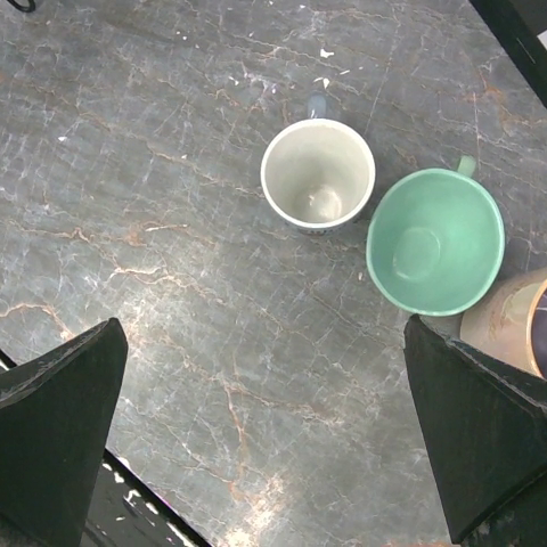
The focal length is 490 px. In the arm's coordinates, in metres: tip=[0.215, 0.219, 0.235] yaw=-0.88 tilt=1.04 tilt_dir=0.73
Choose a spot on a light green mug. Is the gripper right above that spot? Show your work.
Light green mug: pixel (437, 238)
Going straight down, the gripper lands at: (289, 342)
Gap right in the image ≈ 0.111 m
Gap up in the image ≈ 0.077 m
Image right, in the arm's axes = (cos(yaw), sin(yaw)) = (cos(-0.88), sin(-0.88)) = (0.637, -0.771)
Image up, in the arm's axes = (-sin(yaw), cos(yaw)) = (0.771, 0.637)
Move = gap right × image right + gap up × image up = 0.111 × (0.637, -0.771) + 0.077 × (0.771, 0.637) = (0.130, -0.037) m
New position = tip + move = (0.215, 0.219) + (0.130, -0.037) = (0.345, 0.182) m
Distance to move = √(0.130² + (-0.037)²) = 0.135 m
Lined up (within 0.02 m)? 0.135 ≥ 0.02, so no
